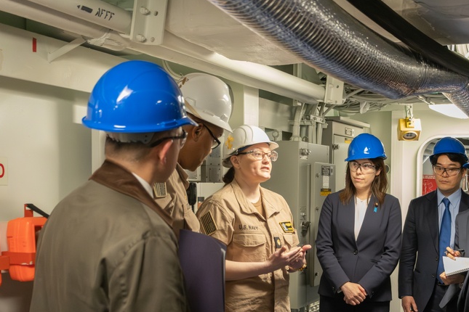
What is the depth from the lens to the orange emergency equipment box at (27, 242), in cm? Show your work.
Edges: (31, 203), (14, 280)
Real size across the line of sight ~ 31.6 cm
Size in the image = sqrt((31 - 14)**2 + (280 - 203)**2) = 79 px
Focal length ~ 530 px
Depth = focal length * real size / size in the image = 530 * 31.6 / 79 = 212.0 cm
